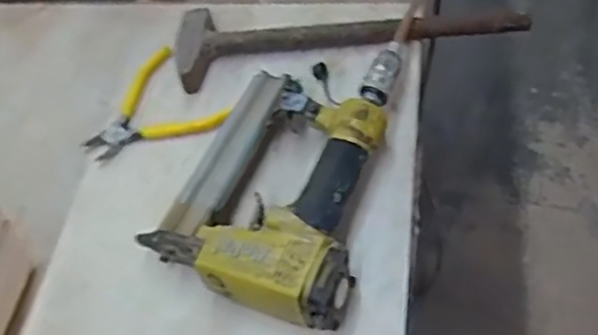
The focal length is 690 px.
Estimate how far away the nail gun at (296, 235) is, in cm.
51.9
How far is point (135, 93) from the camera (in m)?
0.564
